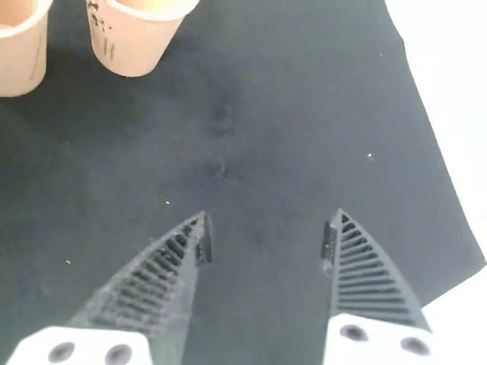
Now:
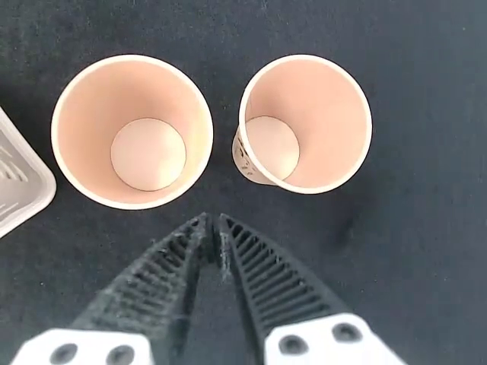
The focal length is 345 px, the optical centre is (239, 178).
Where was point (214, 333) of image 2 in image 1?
[125, 222]
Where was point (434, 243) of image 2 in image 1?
[297, 108]
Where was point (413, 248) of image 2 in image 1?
[282, 114]
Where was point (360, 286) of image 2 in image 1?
[249, 153]
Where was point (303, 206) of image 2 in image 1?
[178, 93]
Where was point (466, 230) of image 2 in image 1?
[318, 94]
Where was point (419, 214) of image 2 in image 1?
[278, 86]
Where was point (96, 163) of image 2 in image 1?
out of view
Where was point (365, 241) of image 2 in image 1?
[241, 115]
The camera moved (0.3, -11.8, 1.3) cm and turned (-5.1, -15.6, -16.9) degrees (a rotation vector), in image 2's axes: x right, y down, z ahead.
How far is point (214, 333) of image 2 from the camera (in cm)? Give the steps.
In image 1: (125, 222)
Lens distortion: small
Without the rotation = (125, 222) rotated by (5.1, 15.6, 16.9) degrees = (219, 170)
Shift in y = 170 - 333 = -163 px
Pixels from centre = 170 - 178 = -8 px
Depth = (focal length * move down - pixels from centre * move ahead) / shift = (345 * (-11.8) - (-8) * 1.3) / (-163) = (-4071 - (-10.4)) / (-163) = -4060.6 / (-163) = 24.9 cm
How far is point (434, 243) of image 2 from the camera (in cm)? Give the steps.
In image 1: (297, 108)
Lens distortion: small
Without the rotation = (297, 108) rotated by (5.1, 15.6, 16.9) degrees = (428, 104)
Shift in y = 104 - 243 = -139 px
Pixels from centre = 104 - 178 = -74 px
Depth = (focal length * move down - pixels from centre * move ahead) / shift = (345 * (-11.8) - (-74) * 1.3) / (-139) = (-4071 - (-96.2)) / (-139) = -3974.8 / (-139) = 28.6 cm
